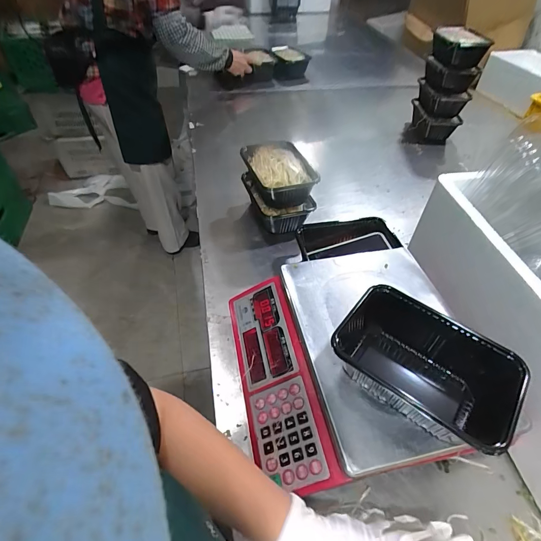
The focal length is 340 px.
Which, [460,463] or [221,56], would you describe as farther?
[221,56]

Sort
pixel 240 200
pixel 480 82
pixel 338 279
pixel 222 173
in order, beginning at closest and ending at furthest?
pixel 338 279 < pixel 240 200 < pixel 222 173 < pixel 480 82

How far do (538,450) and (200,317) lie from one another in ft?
4.03

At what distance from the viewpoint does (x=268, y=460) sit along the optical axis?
1.320ft

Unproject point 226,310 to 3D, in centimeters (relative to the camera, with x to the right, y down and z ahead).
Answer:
(-7.7, 6.9, 59.0)

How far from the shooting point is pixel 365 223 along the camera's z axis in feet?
2.22

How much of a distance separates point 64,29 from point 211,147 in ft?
2.14

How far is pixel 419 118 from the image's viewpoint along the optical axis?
1.02 metres

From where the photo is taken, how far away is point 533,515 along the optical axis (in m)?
0.41

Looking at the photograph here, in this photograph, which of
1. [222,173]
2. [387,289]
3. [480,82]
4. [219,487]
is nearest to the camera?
[219,487]

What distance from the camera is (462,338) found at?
15.35 inches

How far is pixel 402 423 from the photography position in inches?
14.72

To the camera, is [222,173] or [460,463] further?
[222,173]

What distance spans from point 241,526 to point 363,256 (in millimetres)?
394

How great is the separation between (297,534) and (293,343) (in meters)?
0.21

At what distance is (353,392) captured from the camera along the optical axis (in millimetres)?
396

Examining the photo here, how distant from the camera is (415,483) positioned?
433 millimetres

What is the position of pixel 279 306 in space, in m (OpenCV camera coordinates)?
(0.014, 0.055, 0.517)

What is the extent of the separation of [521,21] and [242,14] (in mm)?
1369

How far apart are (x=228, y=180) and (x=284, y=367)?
55.2cm

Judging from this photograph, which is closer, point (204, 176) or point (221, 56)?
point (204, 176)

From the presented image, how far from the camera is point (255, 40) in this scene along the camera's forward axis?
1.63 metres

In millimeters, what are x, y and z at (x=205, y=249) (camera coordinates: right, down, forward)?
(-135, -43, 706)
